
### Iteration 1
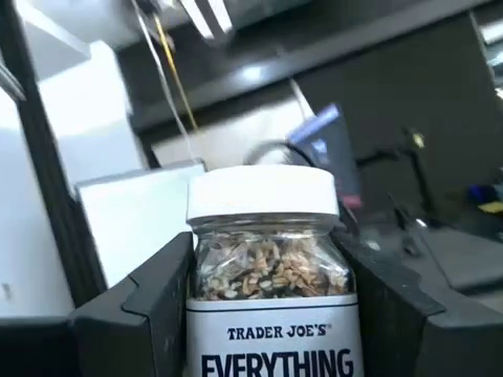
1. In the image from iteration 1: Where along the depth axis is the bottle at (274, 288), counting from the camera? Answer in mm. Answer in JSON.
{"answer_mm": 77}
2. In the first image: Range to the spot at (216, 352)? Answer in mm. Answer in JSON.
{"answer_mm": 75}

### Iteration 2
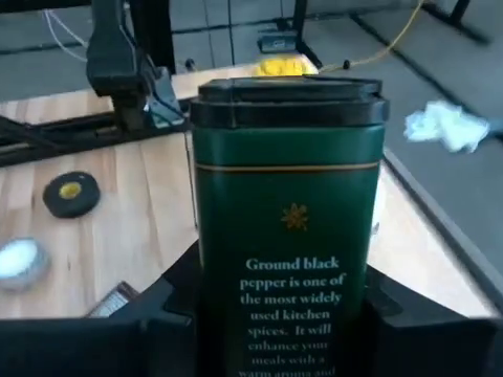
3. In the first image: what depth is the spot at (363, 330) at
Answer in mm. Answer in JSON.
{"answer_mm": 81}

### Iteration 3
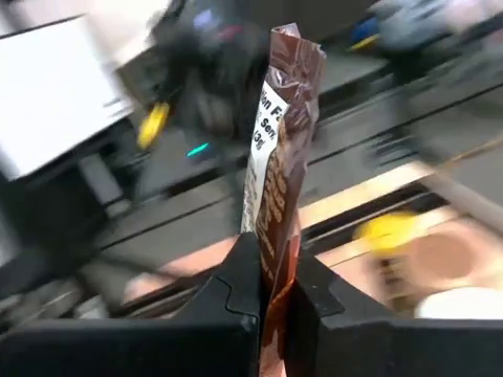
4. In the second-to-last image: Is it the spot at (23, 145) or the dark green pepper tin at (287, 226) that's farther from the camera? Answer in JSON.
{"answer": "spot at (23, 145)"}
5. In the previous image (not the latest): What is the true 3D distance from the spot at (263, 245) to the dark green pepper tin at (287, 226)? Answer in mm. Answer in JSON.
{"answer_mm": 5}
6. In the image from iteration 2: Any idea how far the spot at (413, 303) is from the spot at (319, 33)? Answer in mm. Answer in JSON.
{"answer_mm": 2908}
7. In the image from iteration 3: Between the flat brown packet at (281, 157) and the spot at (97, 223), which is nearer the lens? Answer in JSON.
{"answer": "flat brown packet at (281, 157)"}
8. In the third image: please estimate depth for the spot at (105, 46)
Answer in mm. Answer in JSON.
{"answer_mm": 3005}
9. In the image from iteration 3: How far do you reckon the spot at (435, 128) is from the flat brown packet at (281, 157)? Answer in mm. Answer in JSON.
{"answer_mm": 2979}
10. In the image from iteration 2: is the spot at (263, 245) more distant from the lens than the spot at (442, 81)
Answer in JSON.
{"answer": false}
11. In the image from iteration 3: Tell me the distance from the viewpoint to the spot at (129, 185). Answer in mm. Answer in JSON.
{"answer_mm": 3363}
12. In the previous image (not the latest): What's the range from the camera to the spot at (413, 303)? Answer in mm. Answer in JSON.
{"answer_mm": 64}
